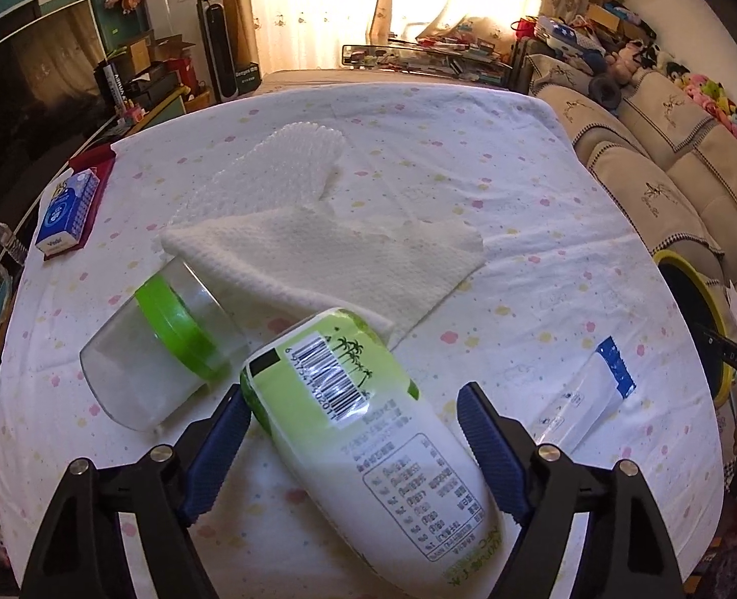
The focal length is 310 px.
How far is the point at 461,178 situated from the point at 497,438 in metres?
0.205

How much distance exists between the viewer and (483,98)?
0.292 m

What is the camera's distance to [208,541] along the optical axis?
0.314 feet

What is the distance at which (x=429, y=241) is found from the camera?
0.184 metres

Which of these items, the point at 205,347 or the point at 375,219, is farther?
the point at 375,219

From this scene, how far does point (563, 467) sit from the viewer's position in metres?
0.062

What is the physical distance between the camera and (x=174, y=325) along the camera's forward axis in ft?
0.341

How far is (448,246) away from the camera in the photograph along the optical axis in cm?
18.3

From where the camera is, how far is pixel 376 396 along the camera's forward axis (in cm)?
8.7

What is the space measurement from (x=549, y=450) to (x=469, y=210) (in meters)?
0.177

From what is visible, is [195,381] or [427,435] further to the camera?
[195,381]

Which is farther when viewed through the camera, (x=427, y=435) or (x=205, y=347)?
(x=205, y=347)

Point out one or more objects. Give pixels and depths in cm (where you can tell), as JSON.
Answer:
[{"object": "cloth-covered table", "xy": [532, 239], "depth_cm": 20.0}, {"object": "paper towel", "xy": [333, 259], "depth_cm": 16.0}, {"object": "white textured sheet", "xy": [282, 167], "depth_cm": 19.2}, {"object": "green-and-white labelled bottle", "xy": [353, 407], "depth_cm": 8.5}, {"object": "green band", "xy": [179, 330]}, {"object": "blue tissue pack", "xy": [68, 213]}]

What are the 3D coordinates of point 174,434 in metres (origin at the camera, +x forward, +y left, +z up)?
(0.121, 0.094, -0.065)

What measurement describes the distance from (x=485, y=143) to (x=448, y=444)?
0.923 ft

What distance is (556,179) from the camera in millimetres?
248

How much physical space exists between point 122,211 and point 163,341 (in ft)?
0.629

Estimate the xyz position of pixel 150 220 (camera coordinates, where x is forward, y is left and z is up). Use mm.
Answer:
(196, 168, 64)
